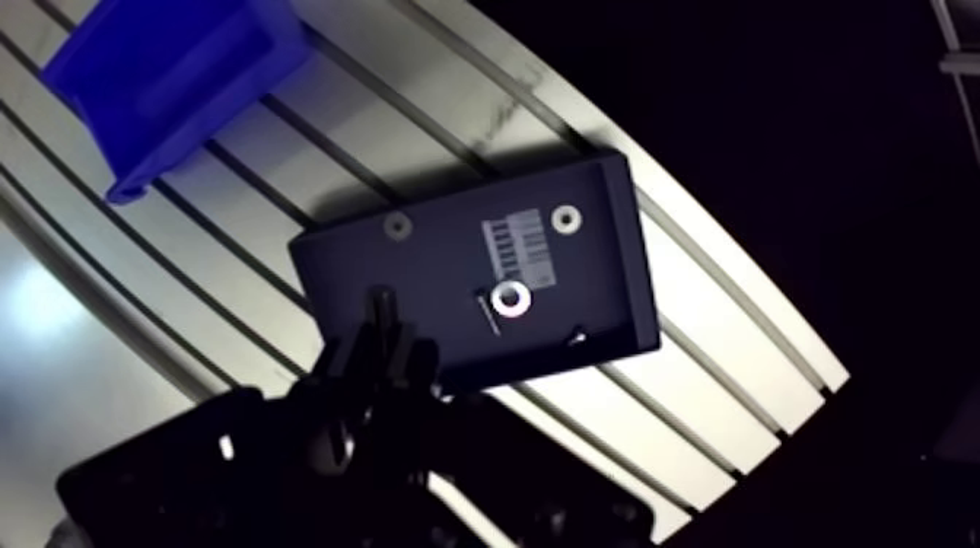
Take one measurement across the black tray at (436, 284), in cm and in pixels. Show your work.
Real size ≈ 21.1 cm
Edges: (321, 333), (643, 248)
Apparent size = √((643 - 321)² + (333 - 248)²) = 333 px
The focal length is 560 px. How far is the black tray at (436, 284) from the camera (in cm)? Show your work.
Distance from the camera = focal length × real size / apparent size = 560 × 21.1 / 333 = 35.5 cm
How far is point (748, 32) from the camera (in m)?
1.115
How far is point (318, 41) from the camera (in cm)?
31.5
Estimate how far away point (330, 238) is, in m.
0.350
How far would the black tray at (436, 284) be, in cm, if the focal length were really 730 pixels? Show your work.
Distance from the camera = focal length × real size / apparent size = 730 × 21.1 / 333 = 46.3 cm
